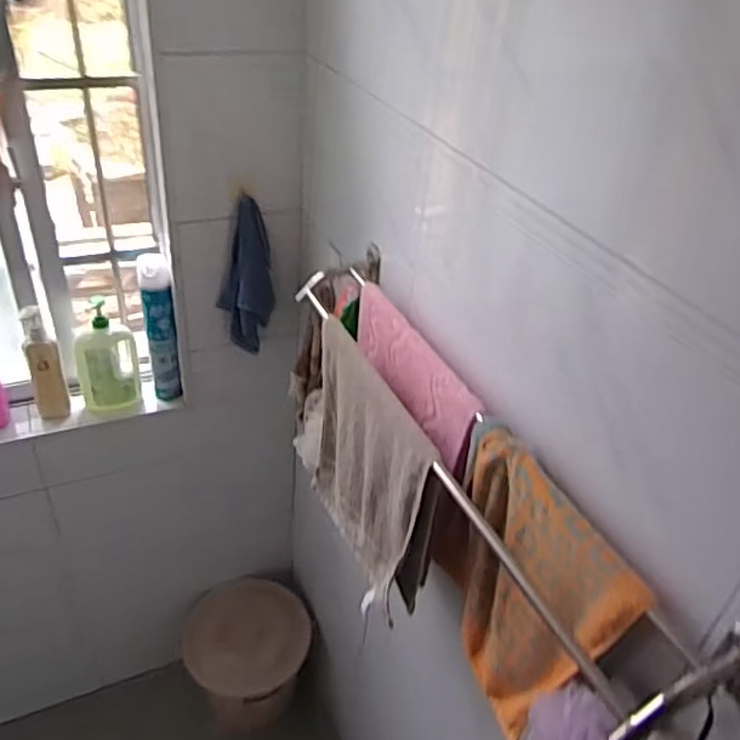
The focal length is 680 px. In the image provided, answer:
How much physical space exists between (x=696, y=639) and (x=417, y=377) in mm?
468

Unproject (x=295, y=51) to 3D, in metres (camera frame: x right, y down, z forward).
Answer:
(-0.134, -0.574, 1.230)

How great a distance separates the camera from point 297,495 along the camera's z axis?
1.975 metres

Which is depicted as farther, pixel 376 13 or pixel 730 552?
pixel 376 13

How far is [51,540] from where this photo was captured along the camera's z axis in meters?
1.654

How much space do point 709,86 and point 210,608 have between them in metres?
1.796

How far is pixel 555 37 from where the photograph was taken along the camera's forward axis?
2.245 ft

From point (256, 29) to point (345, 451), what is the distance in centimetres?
75.9

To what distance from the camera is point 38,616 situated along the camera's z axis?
168.0 centimetres

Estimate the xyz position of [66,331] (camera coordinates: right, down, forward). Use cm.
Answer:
(-67.1, -8.4, 150.6)

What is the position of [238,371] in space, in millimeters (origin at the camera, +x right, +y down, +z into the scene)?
(-316, 4, 1640)

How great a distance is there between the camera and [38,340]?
1.417 metres

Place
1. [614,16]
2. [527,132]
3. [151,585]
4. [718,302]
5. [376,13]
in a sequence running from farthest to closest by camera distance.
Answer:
[151,585] → [376,13] → [527,132] → [614,16] → [718,302]

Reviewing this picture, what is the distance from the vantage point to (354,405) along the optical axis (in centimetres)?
100.6

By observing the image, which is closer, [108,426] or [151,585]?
[108,426]

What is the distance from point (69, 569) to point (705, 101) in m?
1.698

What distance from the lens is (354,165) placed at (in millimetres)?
1154

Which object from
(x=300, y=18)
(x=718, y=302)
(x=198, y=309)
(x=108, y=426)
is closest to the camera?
(x=718, y=302)

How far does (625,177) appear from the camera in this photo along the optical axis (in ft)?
2.060

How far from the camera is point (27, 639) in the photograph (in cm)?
167.0

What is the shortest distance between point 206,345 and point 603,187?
3.531ft

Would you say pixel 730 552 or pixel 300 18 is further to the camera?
pixel 300 18

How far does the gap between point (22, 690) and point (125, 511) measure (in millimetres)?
495
